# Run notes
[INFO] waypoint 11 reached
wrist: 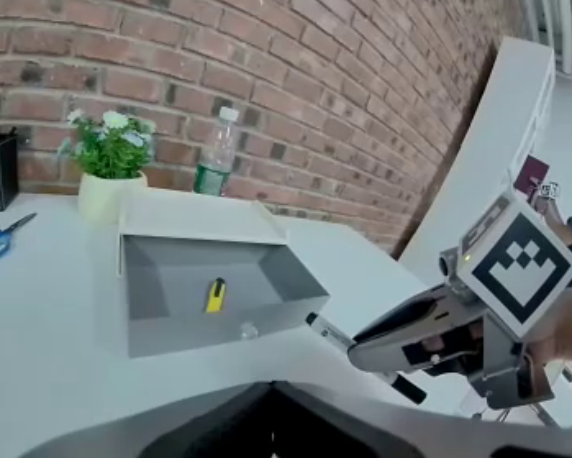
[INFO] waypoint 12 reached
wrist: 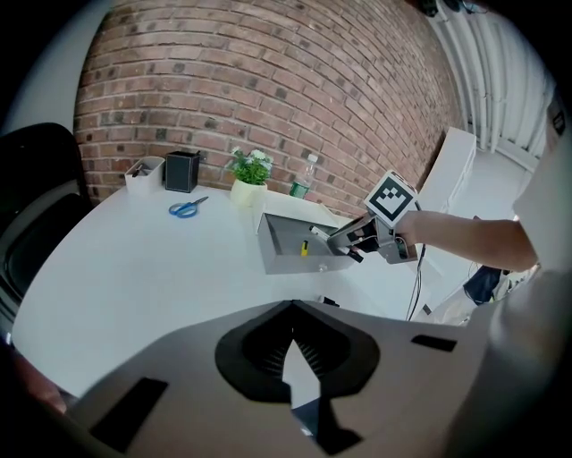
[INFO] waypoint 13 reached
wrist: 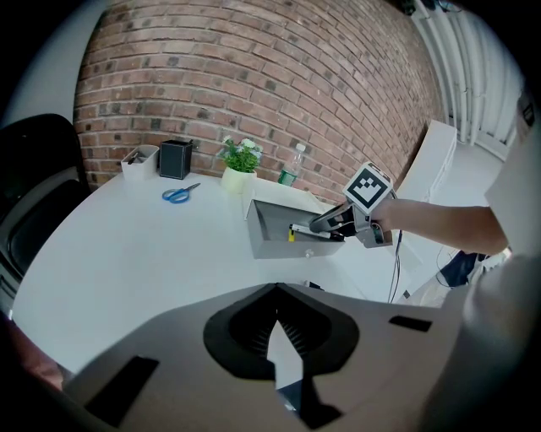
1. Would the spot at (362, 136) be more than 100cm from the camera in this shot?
No.
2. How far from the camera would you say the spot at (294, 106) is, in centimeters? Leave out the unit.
41.3
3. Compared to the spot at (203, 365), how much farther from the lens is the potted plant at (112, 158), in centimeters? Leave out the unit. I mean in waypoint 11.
12.3
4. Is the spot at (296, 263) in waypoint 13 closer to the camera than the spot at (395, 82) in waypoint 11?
Yes.
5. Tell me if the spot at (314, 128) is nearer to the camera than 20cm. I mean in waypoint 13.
No.
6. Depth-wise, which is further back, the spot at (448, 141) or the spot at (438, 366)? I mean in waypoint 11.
spot at (448, 141)
